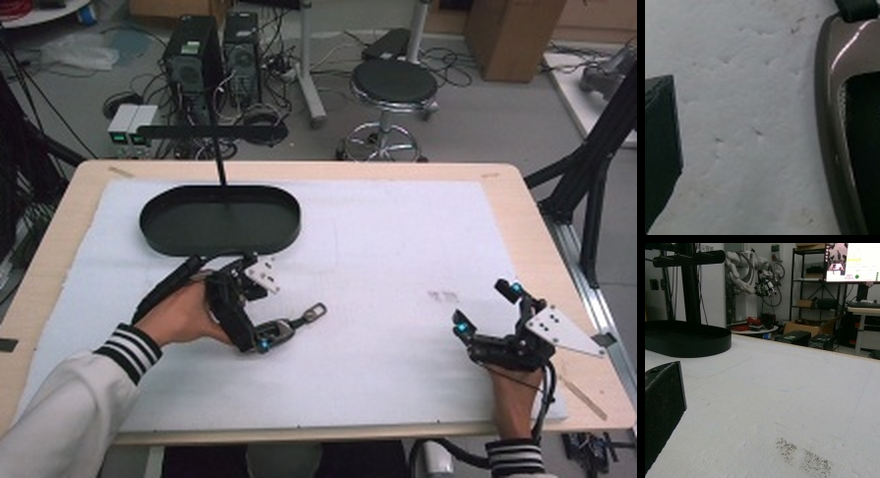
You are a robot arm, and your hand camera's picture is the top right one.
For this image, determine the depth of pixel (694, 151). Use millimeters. 153 mm.
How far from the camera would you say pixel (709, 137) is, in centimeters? Close to 15.3 cm.
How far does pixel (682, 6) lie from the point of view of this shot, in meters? I'd say 0.159 m.
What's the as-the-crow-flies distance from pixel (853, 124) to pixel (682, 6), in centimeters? About 7.9 cm apart.
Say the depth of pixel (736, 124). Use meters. It's about 0.151 m away.
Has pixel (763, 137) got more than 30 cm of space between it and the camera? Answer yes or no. No
